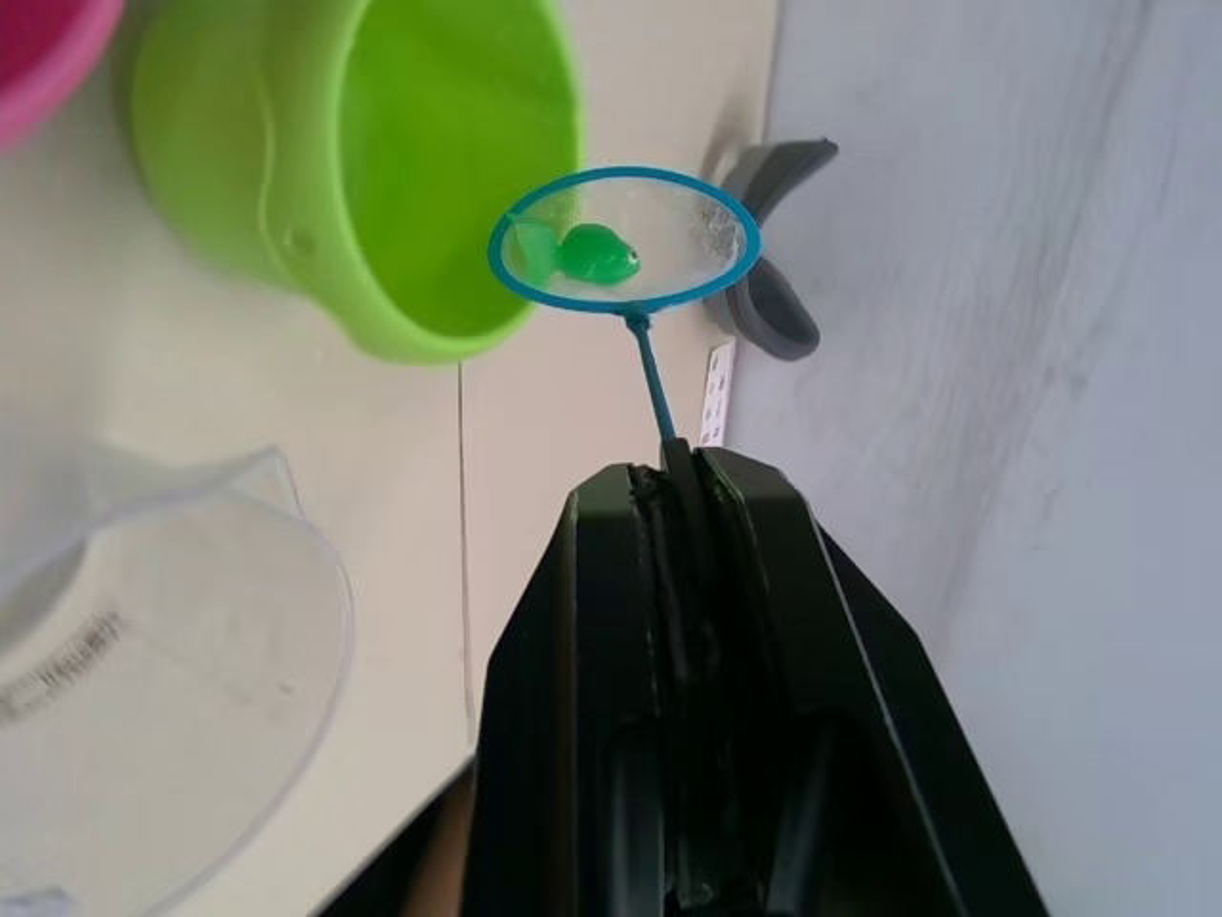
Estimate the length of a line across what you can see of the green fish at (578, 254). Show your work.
True size ≈ 3.0 cm
Edge pixels: (520, 254), (634, 254)
Size in pixels = 634 − 520 = 114 px
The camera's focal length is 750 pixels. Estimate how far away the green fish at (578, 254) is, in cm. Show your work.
Depth = focal length × true size ÷ size in pixels = 750 × 3.0 ÷ 114 = 19.7 cm
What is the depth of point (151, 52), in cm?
18.6
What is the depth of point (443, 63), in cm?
22.9
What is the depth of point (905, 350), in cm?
65.8
